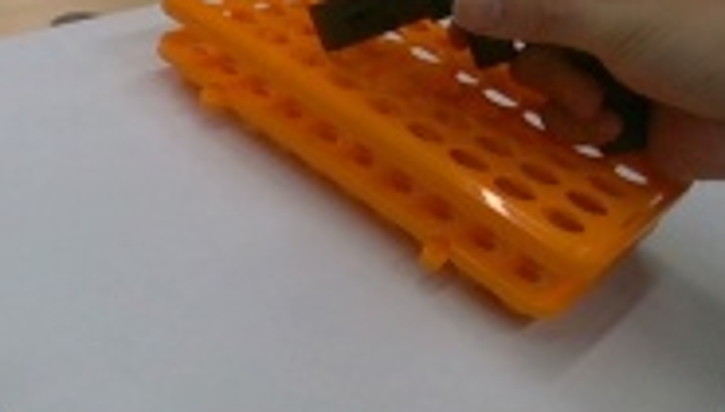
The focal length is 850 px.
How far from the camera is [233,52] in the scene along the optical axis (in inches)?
15.77

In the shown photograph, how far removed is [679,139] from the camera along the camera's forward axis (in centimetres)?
37.8

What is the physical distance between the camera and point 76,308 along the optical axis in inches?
11.65

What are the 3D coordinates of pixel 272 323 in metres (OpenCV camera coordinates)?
(-0.035, 0.045, 0.322)

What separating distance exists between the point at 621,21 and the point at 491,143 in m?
0.076

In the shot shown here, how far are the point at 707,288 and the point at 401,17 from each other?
0.197 metres

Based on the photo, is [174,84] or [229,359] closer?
[229,359]

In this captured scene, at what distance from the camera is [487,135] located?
0.387 m

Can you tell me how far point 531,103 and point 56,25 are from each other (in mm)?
276

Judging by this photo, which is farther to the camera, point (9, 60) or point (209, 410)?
point (9, 60)

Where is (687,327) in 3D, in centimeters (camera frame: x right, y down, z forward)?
(14.1, 5.5, 40.3)

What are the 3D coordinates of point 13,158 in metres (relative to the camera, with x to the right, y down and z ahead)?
(-0.151, -0.021, 0.352)

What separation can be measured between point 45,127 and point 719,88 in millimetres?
279

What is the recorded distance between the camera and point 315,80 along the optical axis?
15.12 inches

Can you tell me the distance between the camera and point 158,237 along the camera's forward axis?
342mm

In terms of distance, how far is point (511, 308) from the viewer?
37.5cm

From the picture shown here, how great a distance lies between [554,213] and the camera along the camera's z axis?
1.164 ft

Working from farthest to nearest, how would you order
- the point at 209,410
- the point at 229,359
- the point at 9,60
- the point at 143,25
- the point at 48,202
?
the point at 143,25 → the point at 9,60 → the point at 48,202 → the point at 229,359 → the point at 209,410

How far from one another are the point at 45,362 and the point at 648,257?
0.297m

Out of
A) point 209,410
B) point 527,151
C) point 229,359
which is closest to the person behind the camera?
point 209,410

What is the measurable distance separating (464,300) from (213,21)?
0.175 metres

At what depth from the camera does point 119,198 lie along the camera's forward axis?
1.161ft

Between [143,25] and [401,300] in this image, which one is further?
[143,25]
